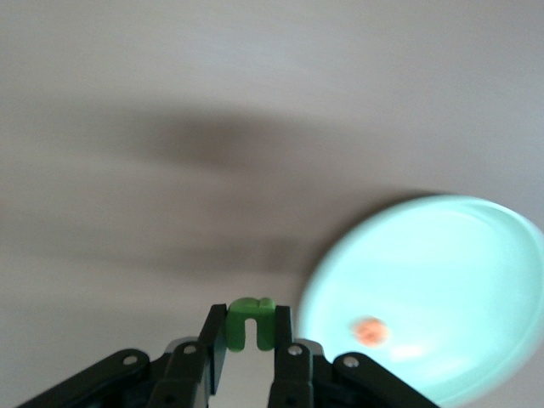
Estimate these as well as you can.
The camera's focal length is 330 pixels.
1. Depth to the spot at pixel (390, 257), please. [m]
0.257 metres
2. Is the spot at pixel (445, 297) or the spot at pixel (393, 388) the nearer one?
the spot at pixel (393, 388)
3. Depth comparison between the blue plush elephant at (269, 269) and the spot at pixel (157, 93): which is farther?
no blue plush elephant in view
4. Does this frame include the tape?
nope
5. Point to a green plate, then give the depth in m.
(476, 256), 0.264 metres
